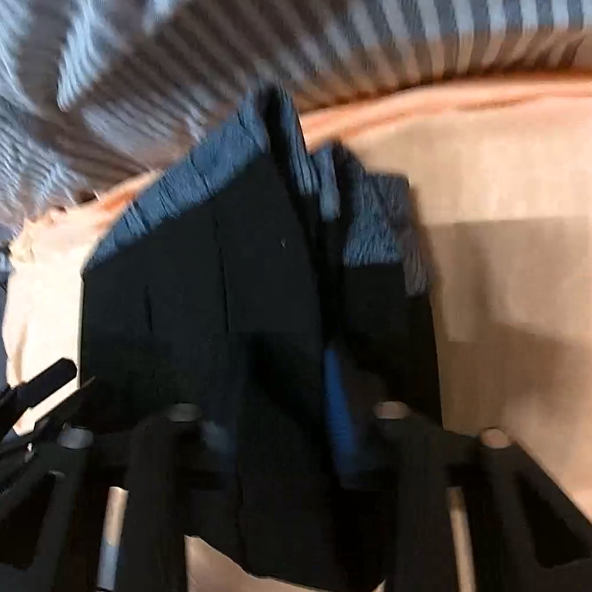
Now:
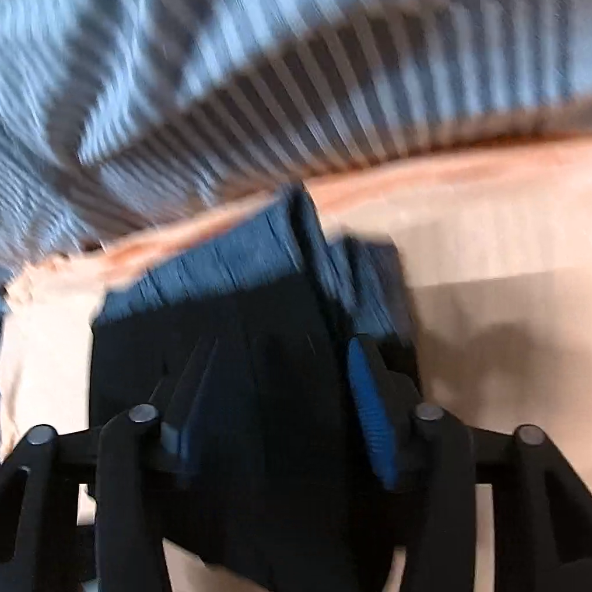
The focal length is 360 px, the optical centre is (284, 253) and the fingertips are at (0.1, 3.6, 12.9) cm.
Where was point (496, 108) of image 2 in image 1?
[522, 26]
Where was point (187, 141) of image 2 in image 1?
[165, 70]
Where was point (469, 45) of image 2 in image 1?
out of view
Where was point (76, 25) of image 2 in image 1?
out of view
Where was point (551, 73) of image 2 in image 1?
out of view
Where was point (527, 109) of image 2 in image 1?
[558, 30]
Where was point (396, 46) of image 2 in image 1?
out of view
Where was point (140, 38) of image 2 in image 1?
out of view
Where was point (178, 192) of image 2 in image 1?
[167, 131]
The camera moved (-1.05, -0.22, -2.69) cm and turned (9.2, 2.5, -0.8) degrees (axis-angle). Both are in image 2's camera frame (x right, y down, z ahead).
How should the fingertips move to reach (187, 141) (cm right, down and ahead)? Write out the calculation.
Same point in image 1: (165, 70)
Lens distortion: too large to triangulate
Depth ≈ 20.1 cm
Right of the camera ≈ -5.7 cm
Down from the camera ≈ -6.6 cm
Offset = (right, down, depth) − fingertips = (-5.7, -6.6, 20.1) − (0.1, 3.6, 12.9) = (-5.8, -10.2, 7.2) cm
Would closing now pinch that exact spot? no
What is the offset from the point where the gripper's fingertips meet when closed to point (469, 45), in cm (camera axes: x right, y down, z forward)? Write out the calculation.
Same point in image 1: out of view, so can't triangulate
Depth ≈ 11.7 cm
Right of the camera ≈ 7.7 cm
Down from the camera ≈ -8.7 cm
Offset = (right, down, depth) − fingertips = (7.7, -8.7, 11.7) − (0.1, 3.6, 12.9) = (7.6, -12.3, -1.2) cm
Would closing now pinch that exact spot? no
